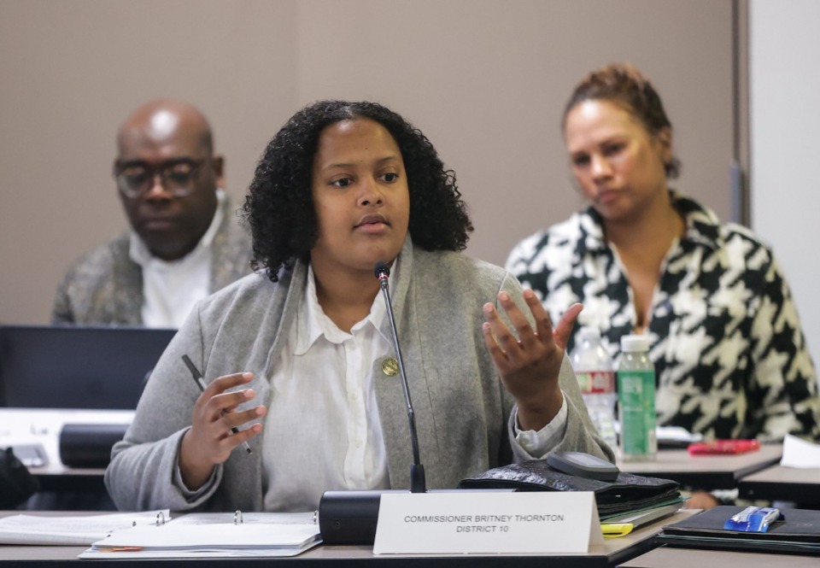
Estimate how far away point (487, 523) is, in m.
6.43
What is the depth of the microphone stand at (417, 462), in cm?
661.1
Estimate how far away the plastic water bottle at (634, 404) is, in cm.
718.9
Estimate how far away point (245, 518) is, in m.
6.71
